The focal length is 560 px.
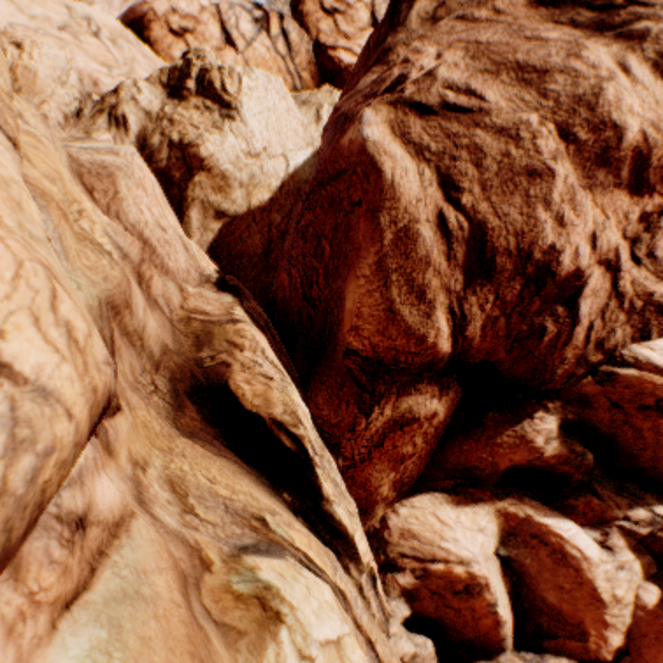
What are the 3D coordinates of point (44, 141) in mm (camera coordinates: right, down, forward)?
(-5811, -3757, 11689)

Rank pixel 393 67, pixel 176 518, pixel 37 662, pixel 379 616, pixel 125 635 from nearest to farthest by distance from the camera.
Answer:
pixel 37 662
pixel 125 635
pixel 176 518
pixel 379 616
pixel 393 67

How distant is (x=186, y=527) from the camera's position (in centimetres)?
778

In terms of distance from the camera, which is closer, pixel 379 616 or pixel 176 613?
pixel 176 613

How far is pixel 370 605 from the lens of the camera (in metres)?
11.3

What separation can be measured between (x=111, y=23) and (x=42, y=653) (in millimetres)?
41967

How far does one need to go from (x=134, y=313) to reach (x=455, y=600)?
9689 millimetres

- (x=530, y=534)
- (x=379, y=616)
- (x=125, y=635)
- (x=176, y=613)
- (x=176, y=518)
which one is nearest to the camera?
(x=125, y=635)

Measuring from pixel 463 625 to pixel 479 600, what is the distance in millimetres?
1017

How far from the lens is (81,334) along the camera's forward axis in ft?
15.2

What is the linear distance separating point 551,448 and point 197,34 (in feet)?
134

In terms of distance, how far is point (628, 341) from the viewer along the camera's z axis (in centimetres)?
1418

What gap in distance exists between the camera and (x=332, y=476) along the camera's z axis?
1215 cm

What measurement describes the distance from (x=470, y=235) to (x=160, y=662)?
11270 millimetres

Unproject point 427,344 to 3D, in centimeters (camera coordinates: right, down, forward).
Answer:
(218, 38, 1307)

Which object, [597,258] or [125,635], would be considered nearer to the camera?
[125,635]

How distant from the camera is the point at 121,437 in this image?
821 cm

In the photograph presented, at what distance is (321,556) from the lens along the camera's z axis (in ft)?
30.0

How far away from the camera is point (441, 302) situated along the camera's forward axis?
13.4 meters

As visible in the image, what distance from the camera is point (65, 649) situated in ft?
14.6

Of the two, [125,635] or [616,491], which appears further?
[616,491]

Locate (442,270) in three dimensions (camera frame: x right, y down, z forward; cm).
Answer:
(257, -132, 1345)

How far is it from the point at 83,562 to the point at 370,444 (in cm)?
930
